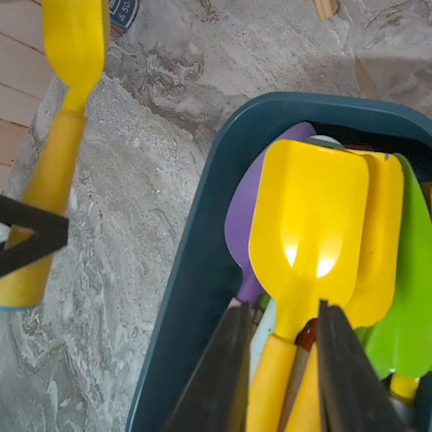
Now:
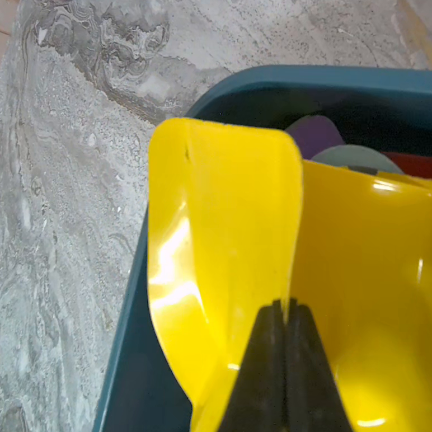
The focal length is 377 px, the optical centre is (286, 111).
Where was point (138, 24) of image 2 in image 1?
[179, 60]
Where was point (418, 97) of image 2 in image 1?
[351, 110]
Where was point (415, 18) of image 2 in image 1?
[365, 72]
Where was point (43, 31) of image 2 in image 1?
hidden
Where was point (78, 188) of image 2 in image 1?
[123, 178]
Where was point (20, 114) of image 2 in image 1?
hidden
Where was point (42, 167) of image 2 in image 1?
[89, 162]
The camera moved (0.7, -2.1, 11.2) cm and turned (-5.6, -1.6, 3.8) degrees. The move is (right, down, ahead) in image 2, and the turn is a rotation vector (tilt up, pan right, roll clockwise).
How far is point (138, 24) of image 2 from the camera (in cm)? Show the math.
Same point in image 1: (179, 60)
Lens distortion: small, but non-square pixels can throw off triangulation
Depth by eye ≈ 30.4 cm
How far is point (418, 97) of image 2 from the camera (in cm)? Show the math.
Same point in image 1: (351, 110)
Lens distortion: small
Without the rotation = (351, 110) rotated by (5.6, 1.6, -3.8) degrees = (361, 68)
Shift in x = 361 - 418 = -57 px
Pixels from centre = 361 - 286 = 75 px
Depth = (focal length × move right - pixels from centre × move ahead) / shift = (377 × 0.7 - 75 × 11.2) / (-57) = (263.9 - 840) / (-57) = -576.1 / (-57) = 10.1 cm
